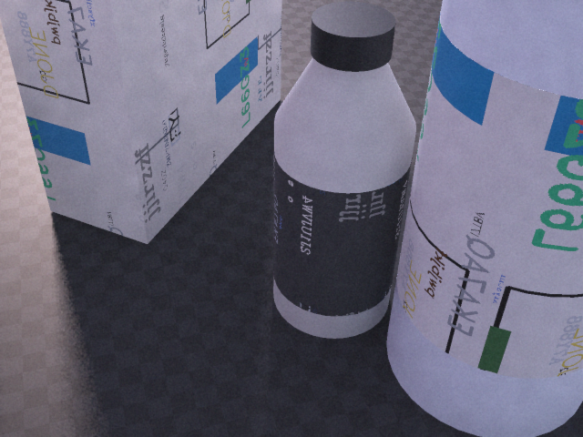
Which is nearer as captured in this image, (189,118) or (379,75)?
(379,75)

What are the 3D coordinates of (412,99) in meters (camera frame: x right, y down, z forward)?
(0.083, -0.082, 0.484)

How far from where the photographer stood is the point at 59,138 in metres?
0.344

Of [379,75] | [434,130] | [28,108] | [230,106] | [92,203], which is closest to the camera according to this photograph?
[434,130]

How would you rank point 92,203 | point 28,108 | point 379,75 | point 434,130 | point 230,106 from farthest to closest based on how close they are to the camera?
point 230,106, point 92,203, point 28,108, point 379,75, point 434,130

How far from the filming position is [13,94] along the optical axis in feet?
1.571

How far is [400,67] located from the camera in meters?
0.519

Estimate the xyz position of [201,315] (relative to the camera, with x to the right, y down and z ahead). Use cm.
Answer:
(-4.2, 4.5, 32.9)

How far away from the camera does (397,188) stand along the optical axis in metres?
0.276

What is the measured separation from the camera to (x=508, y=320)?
240 mm

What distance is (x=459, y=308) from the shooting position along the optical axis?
248 mm

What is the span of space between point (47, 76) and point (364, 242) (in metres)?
0.164

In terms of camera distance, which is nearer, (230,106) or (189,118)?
(189,118)

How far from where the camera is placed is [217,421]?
11.25 inches

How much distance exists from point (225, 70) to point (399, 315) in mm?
179

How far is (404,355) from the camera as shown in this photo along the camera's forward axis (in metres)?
0.290

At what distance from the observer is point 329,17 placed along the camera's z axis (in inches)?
9.87

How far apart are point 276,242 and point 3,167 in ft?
0.655

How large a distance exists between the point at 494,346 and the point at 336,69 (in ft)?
0.370

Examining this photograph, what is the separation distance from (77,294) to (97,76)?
0.343 ft

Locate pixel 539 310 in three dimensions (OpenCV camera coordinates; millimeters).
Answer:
(82, 31, 233)
